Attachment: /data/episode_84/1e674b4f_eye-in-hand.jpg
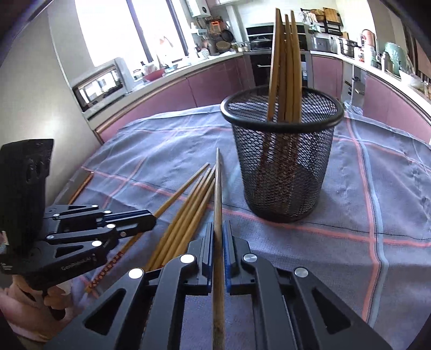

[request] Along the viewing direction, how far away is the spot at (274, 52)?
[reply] Around 108 mm
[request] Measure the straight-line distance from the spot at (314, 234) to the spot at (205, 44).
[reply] Around 2574 mm
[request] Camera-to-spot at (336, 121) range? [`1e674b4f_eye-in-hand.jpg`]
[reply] Around 69 mm
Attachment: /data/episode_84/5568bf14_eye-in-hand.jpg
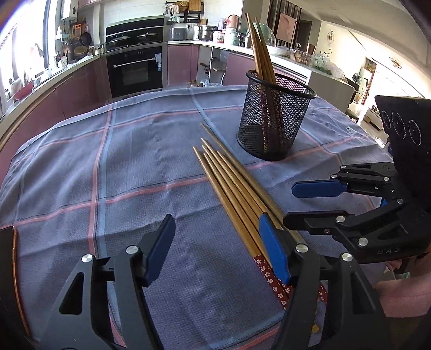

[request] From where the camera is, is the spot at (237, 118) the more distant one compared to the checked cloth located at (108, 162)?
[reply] Yes
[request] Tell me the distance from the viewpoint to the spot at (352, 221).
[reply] Around 85 mm
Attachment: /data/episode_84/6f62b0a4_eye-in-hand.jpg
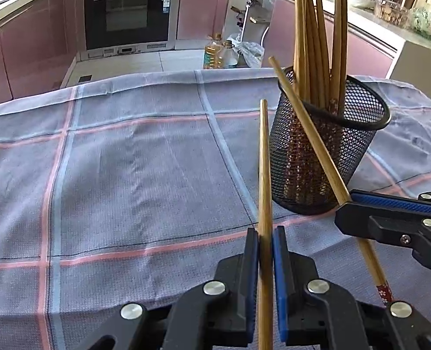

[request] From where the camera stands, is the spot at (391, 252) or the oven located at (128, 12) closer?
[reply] The spot at (391, 252)
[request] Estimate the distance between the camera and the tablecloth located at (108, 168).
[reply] Around 231 mm
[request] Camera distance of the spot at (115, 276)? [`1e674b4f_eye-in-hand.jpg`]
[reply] Around 136 mm
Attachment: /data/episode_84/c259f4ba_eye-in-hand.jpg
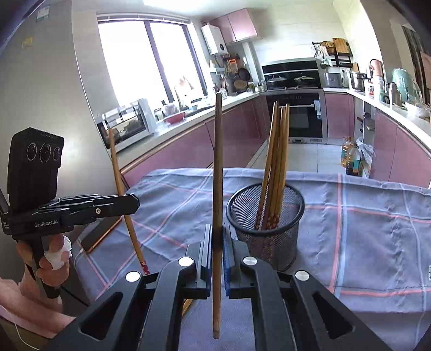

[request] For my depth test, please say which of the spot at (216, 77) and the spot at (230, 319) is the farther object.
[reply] The spot at (216, 77)
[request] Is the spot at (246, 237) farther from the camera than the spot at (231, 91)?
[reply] No
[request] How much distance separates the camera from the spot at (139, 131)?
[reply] Around 937 mm
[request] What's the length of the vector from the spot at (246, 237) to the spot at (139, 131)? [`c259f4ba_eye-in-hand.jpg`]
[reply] Around 976 mm
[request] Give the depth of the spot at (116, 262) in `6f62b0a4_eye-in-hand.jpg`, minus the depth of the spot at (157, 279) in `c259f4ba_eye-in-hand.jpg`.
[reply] 109 mm
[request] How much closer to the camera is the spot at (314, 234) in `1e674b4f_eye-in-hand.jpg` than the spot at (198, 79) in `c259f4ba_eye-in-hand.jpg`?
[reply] 2056 mm
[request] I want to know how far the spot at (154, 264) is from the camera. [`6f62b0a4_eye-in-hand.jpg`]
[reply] Around 176 mm
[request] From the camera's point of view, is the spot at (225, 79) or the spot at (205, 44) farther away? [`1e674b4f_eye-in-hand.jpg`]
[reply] The spot at (205, 44)
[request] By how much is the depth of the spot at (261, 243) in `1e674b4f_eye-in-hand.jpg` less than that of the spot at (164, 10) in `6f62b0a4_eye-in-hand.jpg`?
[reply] 1822 mm
